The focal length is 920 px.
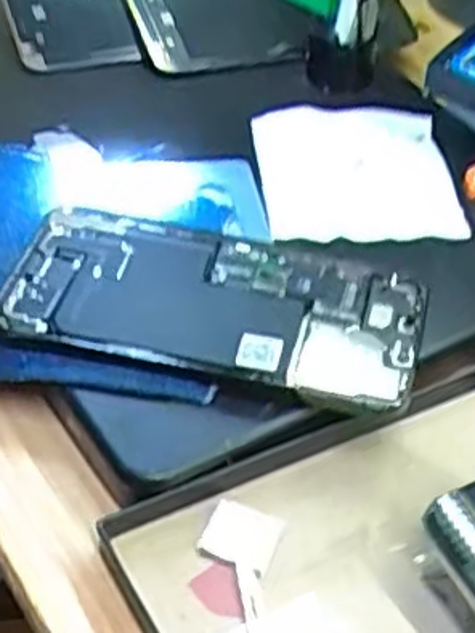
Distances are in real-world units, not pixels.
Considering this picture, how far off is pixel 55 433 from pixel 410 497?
0.136 metres

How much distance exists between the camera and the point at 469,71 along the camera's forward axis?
453mm

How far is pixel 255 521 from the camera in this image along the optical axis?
1.062ft

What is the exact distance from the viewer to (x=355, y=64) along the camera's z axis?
0.484m

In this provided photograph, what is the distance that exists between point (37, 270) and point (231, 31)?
0.614 feet

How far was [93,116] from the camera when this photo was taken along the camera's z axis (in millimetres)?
531

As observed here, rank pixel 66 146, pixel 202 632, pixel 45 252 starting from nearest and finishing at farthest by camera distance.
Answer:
pixel 202 632, pixel 45 252, pixel 66 146

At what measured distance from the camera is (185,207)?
417 millimetres

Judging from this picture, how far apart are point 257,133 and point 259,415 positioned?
0.569ft

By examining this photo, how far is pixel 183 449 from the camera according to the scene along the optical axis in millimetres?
338

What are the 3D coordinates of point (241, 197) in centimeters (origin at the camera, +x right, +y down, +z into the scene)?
(0.3, -5.2, 42.6)

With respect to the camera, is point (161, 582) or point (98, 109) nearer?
point (161, 582)

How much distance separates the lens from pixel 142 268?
1.256ft

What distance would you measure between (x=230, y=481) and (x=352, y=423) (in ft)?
0.176

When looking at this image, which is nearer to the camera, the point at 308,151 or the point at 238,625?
the point at 238,625

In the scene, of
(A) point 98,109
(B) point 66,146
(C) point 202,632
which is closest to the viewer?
(C) point 202,632

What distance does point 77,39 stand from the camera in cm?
47.7

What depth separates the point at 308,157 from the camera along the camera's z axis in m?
0.462

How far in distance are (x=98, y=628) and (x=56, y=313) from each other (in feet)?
0.399

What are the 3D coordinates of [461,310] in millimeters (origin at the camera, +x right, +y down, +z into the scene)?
(92, -3, 377)

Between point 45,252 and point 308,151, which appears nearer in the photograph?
point 45,252

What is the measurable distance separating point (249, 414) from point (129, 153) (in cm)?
15.8

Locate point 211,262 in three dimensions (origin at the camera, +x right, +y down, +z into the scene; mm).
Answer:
(-10, -21, 386)
